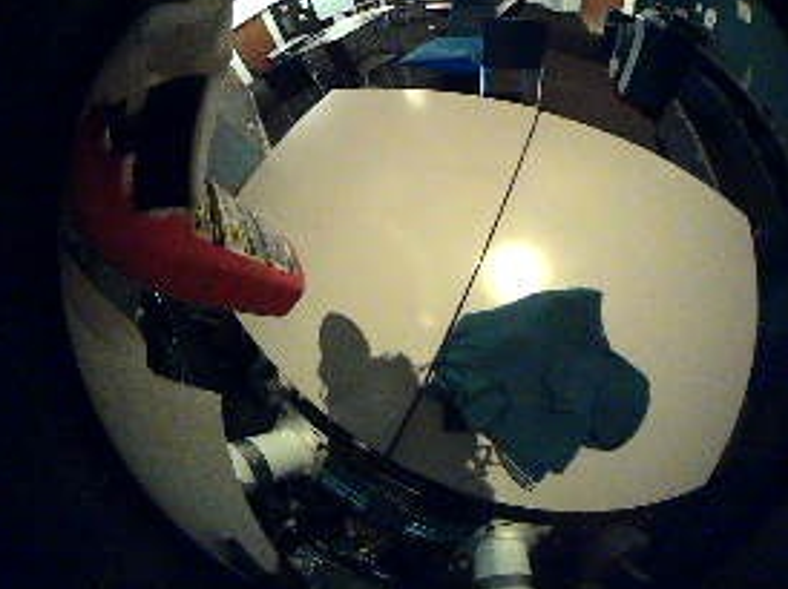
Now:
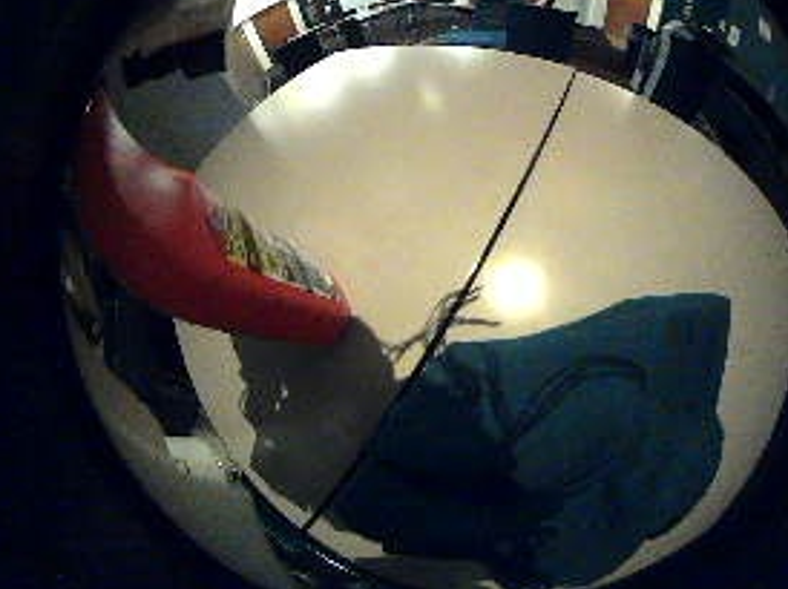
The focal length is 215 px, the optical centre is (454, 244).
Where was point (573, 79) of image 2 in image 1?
[537, 120]
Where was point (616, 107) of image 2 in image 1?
[567, 148]
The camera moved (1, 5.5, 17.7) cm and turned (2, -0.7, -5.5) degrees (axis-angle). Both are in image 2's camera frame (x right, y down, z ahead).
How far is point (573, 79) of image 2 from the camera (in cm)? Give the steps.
In image 1: (537, 120)
Lens distortion: too large to triangulate
Estimated depth: about 32.5 cm
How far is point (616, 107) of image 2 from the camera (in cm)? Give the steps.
In image 1: (567, 148)
Lens distortion: too large to triangulate
Estimated depth: about 27.7 cm
